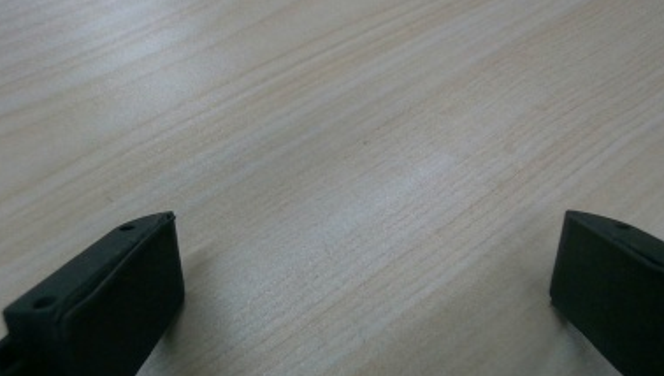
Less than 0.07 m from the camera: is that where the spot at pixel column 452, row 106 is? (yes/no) No
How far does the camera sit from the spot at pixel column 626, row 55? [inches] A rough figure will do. 6 in
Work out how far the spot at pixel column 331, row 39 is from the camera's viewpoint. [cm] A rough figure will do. 15 cm
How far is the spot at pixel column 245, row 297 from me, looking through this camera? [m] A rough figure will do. 0.11 m
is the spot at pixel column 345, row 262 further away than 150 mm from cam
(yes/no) No
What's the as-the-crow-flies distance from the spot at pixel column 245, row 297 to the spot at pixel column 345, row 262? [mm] 31 mm
